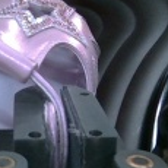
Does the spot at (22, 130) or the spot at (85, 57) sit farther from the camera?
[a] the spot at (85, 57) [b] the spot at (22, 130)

[a] the spot at (85, 57)

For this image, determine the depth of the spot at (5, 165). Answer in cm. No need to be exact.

7 centimeters

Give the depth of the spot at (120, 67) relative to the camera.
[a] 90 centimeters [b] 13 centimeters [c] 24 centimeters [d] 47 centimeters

[c] 24 centimeters

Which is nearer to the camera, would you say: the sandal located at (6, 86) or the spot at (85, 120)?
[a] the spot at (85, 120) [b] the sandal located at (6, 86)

[a] the spot at (85, 120)

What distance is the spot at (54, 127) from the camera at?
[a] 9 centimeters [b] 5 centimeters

[a] 9 centimeters

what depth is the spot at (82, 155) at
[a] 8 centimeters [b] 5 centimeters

[a] 8 centimeters

